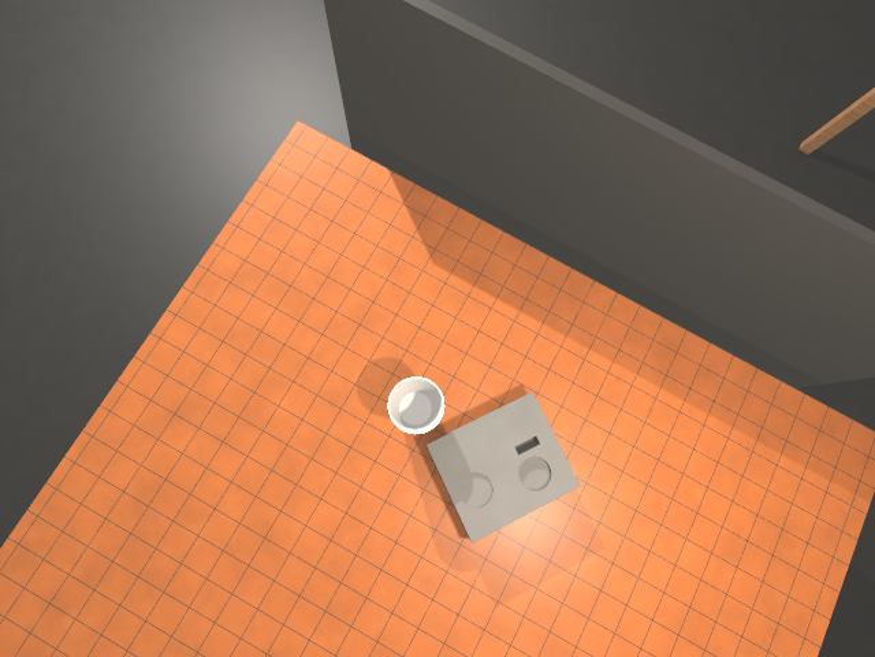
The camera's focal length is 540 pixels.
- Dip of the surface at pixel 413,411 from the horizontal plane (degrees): 0 deg
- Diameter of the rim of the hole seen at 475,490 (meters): 0.05m
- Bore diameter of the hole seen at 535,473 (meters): 0.05m
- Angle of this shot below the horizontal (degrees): 78 deg
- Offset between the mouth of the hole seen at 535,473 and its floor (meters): 0.01m
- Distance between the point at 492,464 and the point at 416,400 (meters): 0.17m
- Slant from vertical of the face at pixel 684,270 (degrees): 0 deg
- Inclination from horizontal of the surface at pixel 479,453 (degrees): 0 deg
